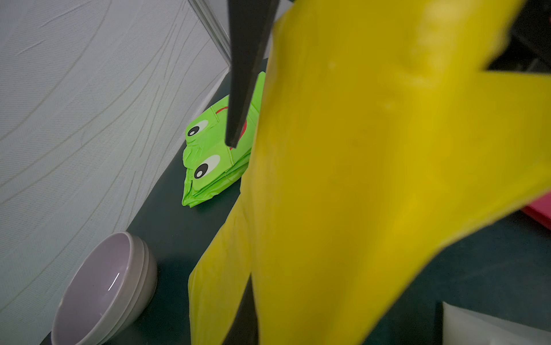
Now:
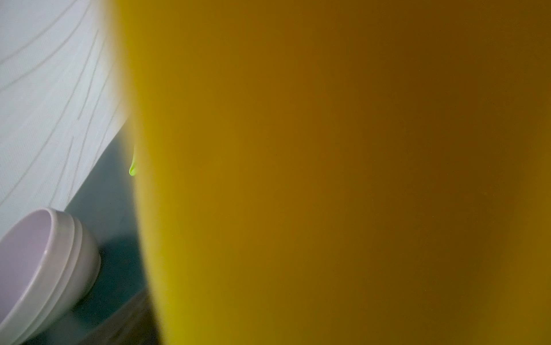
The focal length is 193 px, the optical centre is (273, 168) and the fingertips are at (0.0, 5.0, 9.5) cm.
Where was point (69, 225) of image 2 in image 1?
[141, 247]
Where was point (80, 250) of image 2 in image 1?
[147, 268]
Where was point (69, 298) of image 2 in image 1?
[136, 311]
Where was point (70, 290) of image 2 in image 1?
[139, 302]
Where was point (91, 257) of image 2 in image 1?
[153, 274]
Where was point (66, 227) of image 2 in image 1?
[139, 249]
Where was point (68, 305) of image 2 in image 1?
[133, 317]
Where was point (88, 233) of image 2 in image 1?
[152, 254]
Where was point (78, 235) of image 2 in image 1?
[146, 256]
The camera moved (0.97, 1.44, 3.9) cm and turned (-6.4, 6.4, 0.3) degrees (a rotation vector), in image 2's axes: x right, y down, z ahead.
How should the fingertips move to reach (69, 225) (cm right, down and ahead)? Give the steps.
In image 1: (141, 247)
Lens distortion: small
Corrected for the turn = (141, 247) rotated by (6.4, -6.4, -0.3) degrees = (113, 229)
Disparity in x = 113 - 69 = 44 px
Pixels from centre = 113 - 273 = -160 px
Depth = (focal length × move right - pixels from centre × move ahead) / disparity = (193 × 0.97 - (-160) × 3.9) / 44 = (187.21 - (-624)) / 44 = 811.21 / 44 = 18.4 cm
Right of the camera ≈ -19.5 cm
Down from the camera ≈ 5.1 cm
Offset = (right, down, depth) - fingertips = (-19.5, 5.1, 18.4) - (0.0, 5.0, 9.5) = (-19.5, 0.1, 8.9) cm
Would closing now pinch that exact spot? no
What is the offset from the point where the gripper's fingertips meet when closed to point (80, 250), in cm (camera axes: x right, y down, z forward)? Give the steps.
In image 1: (147, 268)
Lens distortion: small
Corrected for the turn = (147, 268) rotated by (6.4, -6.4, -0.3) degrees = (122, 250)
Disparity in x = 122 - 80 = 42 px
Pixels from centre = 122 - 273 = -151 px
Depth = (focal length × move right - pixels from centre × move ahead) / disparity = (193 × 0.97 - (-151) × 3.9) / 42 = (187.21 - (-588.9)) / 42 = 776.11 / 42 = 18.5 cm
Right of the camera ≈ -18.6 cm
Down from the camera ≈ 7.4 cm
Offset = (right, down, depth) - fingertips = (-18.6, 7.4, 18.5) - (0.0, 5.0, 9.5) = (-18.6, 2.4, 9.0) cm
Would closing now pinch that exact spot? no
